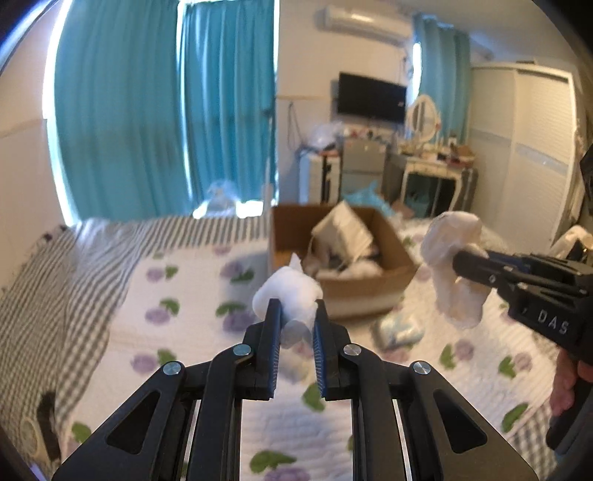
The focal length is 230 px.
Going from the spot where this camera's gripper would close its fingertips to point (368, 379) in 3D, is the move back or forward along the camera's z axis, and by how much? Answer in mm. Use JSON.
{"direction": "back", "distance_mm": 71}

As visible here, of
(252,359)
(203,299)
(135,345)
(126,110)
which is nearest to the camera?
(252,359)

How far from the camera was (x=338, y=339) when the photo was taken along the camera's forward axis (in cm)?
8.6

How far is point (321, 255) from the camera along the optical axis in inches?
15.89

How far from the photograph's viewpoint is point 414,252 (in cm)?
48.2

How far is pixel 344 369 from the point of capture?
70 millimetres

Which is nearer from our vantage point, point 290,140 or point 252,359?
point 252,359

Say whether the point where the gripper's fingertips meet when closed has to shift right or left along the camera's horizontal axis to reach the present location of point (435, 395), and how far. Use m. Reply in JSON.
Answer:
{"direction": "right", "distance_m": 0.044}

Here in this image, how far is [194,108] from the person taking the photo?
67.32 inches

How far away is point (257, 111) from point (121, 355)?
2.19 meters

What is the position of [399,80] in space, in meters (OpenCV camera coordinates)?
(1.061, -1.704, 1.650)

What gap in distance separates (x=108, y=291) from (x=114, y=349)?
5.16 inches

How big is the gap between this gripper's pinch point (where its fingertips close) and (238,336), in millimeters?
227

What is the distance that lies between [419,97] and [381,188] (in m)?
1.10

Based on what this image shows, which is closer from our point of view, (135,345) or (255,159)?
(135,345)

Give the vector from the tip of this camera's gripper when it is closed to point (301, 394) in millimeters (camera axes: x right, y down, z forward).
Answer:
(10, 149, 117)

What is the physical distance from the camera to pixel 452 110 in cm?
172.8

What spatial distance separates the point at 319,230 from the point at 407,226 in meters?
0.32

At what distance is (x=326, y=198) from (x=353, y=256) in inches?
62.24

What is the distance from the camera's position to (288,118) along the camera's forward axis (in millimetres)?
1870

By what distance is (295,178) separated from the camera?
85.70 inches

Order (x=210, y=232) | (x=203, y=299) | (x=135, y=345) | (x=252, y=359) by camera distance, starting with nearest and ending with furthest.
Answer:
(x=252, y=359), (x=135, y=345), (x=203, y=299), (x=210, y=232)

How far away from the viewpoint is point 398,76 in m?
1.63

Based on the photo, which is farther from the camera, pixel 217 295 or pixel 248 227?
pixel 248 227

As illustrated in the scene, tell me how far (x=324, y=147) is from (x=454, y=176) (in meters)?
1.36

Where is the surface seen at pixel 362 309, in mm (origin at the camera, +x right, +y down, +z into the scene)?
(105, 93, 334)

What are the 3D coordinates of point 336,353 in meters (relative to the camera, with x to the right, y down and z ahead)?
(0.015, 0.037, 0.075)
